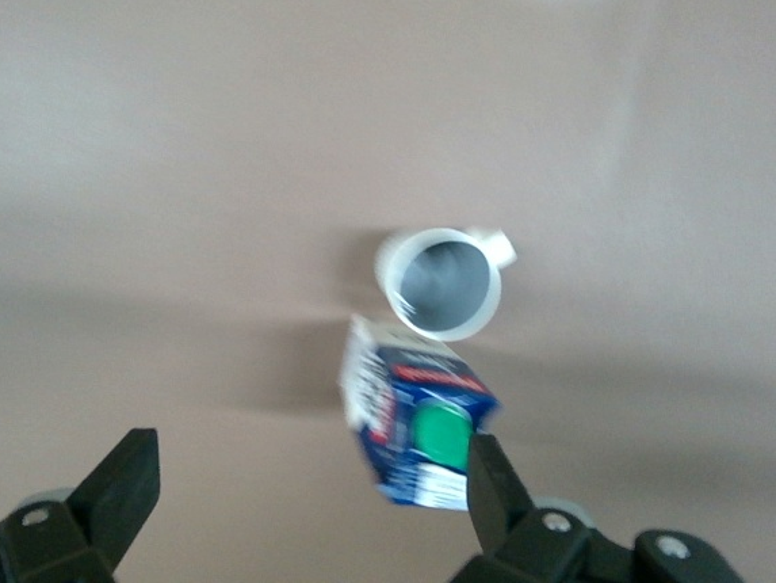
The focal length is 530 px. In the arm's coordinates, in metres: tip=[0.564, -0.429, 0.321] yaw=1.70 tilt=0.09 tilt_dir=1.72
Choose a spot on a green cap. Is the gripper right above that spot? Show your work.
Green cap: pixel (440, 423)
Where the gripper would land: (306, 301)
Offset right in the image ≈ 0.074 m
Offset up in the image ≈ -0.043 m
Image right, in the arm's axes = (cos(yaw), sin(yaw)) = (cos(1.70), sin(1.70)) = (-0.129, 0.992)
Image up, in the arm's axes = (-sin(yaw), cos(yaw)) = (-0.992, -0.129)
Move = offset right * image right + offset up * image up = 0.074 * (-0.129, 0.992) + (-0.043) * (-0.992, -0.129) = (0.033, 0.079) m
Goal = tip + move = (0.564, -0.429) + (0.033, 0.079) = (0.597, -0.350) m
Length of the move = sqrt(0.033^2 + 0.079^2) = 0.086 m
Lined up (within 0.02 m)? 0.086 >= 0.02, so no
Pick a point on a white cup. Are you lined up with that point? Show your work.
White cup: pixel (438, 274)
Where the gripper would land: (306, 301)
Offset right in the image ≈ 0.124 m
Offset up in the image ≈ 0.021 m
Image right, in the arm's axes = (cos(yaw), sin(yaw)) = (cos(1.70), sin(1.70)) = (-0.129, 0.992)
Image up, in the arm's axes = (-sin(yaw), cos(yaw)) = (-0.992, -0.129)
Move = offset right * image right + offset up * image up = 0.124 * (-0.129, 0.992) + 0.021 * (-0.992, -0.129) = (-0.037, 0.120) m
Goal = tip + move = (0.564, -0.429) + (-0.037, 0.120) = (0.527, -0.309) m
Length of the move = sqrt((-0.037)^2 + 0.120^2) = 0.126 m
Lined up (within 0.02 m)? 0.126 >= 0.02, so no
